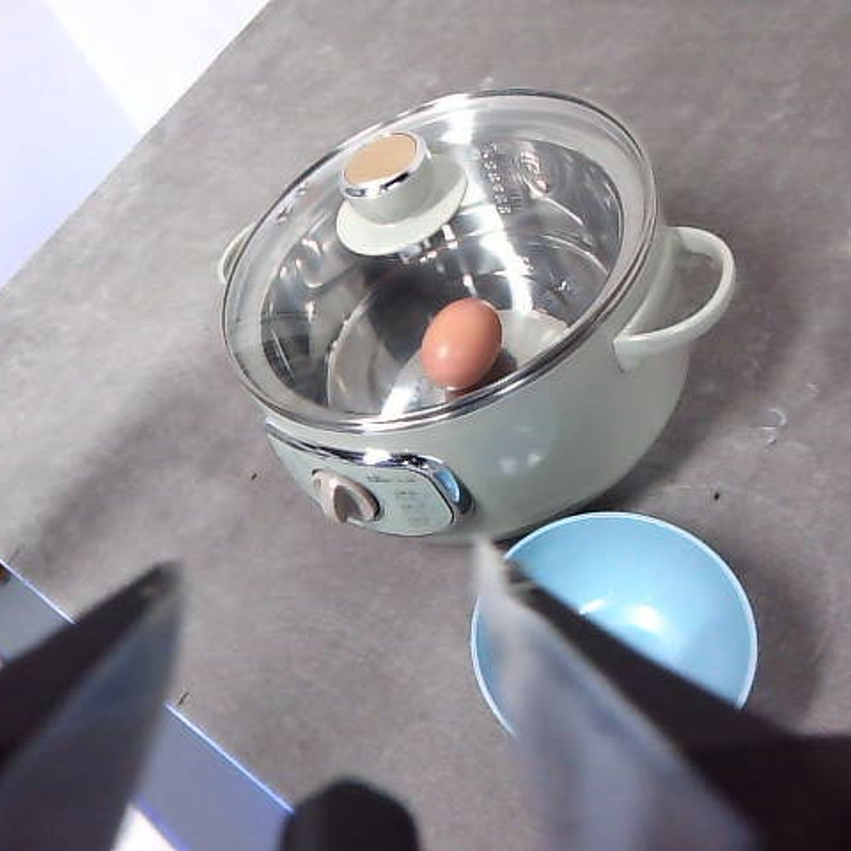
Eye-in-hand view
From the wrist camera's view, if the gripper slides left, is it moving toward or away from the egg at pixel x=461, y=337? Format: JSON

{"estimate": "away from"}

If the gripper swept sideways toward the lid, which of its sides, right or left, would the gripper reach first, as seen from the camera? Format: JSON

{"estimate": "left"}

